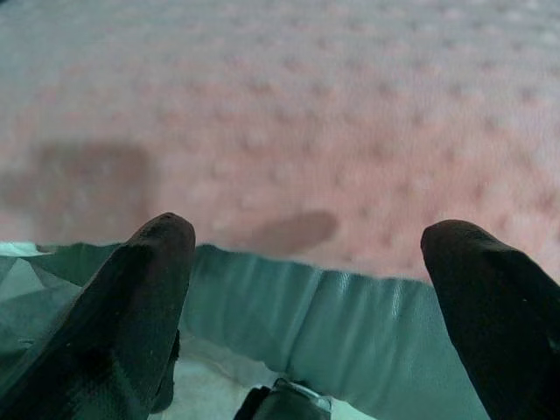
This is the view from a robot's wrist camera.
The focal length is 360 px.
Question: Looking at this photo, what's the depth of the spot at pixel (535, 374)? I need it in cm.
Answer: 6.0 centimeters

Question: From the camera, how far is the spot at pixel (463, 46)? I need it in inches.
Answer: 5.8 inches

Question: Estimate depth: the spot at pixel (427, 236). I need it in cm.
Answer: 10.3 centimeters

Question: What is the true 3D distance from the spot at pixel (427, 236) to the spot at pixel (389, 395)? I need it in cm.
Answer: 17.8 centimeters

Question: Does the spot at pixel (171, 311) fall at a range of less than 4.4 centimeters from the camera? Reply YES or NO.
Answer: NO

